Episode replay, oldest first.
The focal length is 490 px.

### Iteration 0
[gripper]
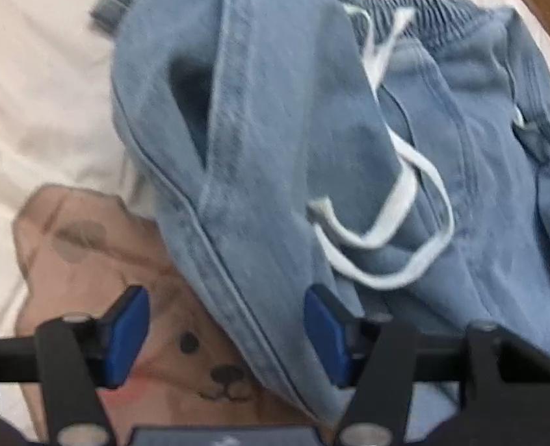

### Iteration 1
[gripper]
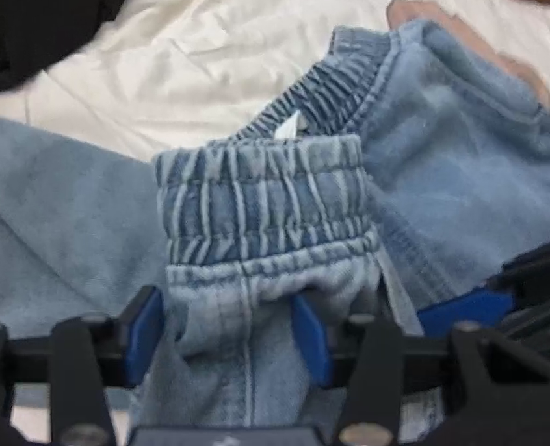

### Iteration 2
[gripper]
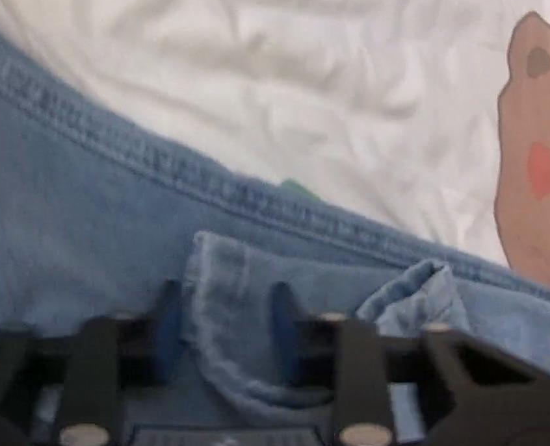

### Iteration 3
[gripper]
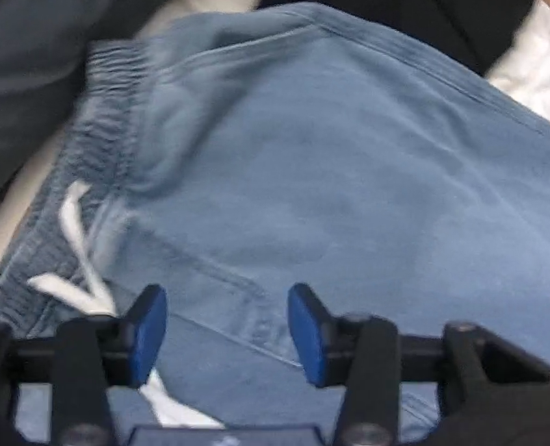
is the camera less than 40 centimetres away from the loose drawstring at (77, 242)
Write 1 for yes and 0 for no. 1
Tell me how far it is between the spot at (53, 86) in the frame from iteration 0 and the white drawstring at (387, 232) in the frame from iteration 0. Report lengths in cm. 18.6 centimetres.
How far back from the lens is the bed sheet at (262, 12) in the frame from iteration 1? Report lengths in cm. 34.9 centimetres.
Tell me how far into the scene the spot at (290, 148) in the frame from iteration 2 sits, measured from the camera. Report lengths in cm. 20.6 centimetres.
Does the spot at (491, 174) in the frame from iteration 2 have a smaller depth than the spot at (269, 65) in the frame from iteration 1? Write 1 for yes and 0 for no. 1
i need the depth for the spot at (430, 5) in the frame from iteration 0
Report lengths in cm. 34.1 centimetres.
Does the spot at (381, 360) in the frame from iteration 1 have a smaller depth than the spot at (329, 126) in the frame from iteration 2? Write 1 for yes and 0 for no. 1
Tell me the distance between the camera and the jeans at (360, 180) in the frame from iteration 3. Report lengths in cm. 29.7 centimetres.
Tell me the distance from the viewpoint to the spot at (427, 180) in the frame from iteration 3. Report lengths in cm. 30.1 centimetres.
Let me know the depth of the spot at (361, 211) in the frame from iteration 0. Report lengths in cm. 24.4 centimetres.
